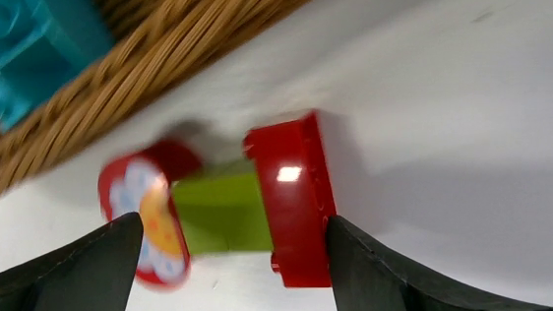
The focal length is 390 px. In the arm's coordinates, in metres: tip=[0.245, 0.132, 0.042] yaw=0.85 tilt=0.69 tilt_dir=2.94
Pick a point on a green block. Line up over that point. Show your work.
Green block: pixel (219, 206)
Where the gripper would land: (233, 222)
Gap right in the image: about -0.005 m
Gap up in the image: about 0.006 m
Image right, in the arm's axes = (cos(yaw), sin(yaw)) = (cos(0.85), sin(0.85)) = (0.660, 0.751)
Image up, in the arm's axes = (-sin(yaw), cos(yaw)) = (-0.751, 0.660)
Move = gap right * image right + gap up * image up = -0.005 * (0.660, 0.751) + 0.006 * (-0.751, 0.660) = (-0.008, 0.000) m
Target = tip + move = (0.245, 0.132) + (-0.008, 0.000) = (0.237, 0.132) m
Length of the move = sqrt((-0.008)^2 + 0.000^2) = 0.008 m
Lined up to begin with (within 0.02 m)? 0.008 < 0.02, so yes
